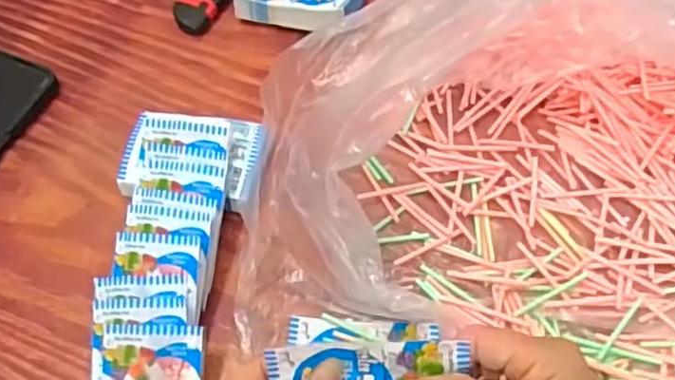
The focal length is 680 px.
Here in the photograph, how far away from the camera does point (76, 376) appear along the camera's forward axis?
461 millimetres

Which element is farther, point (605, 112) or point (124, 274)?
point (605, 112)

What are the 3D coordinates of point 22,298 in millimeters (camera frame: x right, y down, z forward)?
(-234, 81, 499)

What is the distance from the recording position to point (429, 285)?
0.483 m

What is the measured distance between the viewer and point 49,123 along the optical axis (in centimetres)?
58.6

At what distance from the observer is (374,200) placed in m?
0.528

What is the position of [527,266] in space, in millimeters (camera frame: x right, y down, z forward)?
(135, 55, 484)

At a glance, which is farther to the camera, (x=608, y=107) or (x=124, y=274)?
(x=608, y=107)

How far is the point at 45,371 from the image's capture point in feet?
1.529

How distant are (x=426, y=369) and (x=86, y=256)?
0.298 m

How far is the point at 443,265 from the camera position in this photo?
492 millimetres

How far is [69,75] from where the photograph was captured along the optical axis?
0.610 m

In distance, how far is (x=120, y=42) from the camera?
24.97 inches

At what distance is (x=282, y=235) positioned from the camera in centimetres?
49.9

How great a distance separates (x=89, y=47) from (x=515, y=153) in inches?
15.33

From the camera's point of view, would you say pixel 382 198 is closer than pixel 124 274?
No

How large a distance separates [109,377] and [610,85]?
16.81 inches

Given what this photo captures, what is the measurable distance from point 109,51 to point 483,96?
33.5 centimetres

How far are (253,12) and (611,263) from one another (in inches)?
14.68

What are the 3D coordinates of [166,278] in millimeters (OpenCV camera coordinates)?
(-118, 62, 464)

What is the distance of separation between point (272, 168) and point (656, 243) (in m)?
0.282
